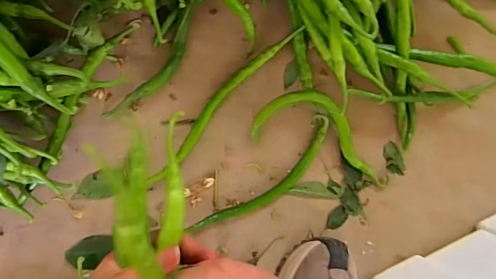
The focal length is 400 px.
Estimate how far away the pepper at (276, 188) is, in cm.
48.8
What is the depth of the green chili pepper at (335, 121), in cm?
48.8
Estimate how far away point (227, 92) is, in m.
0.459
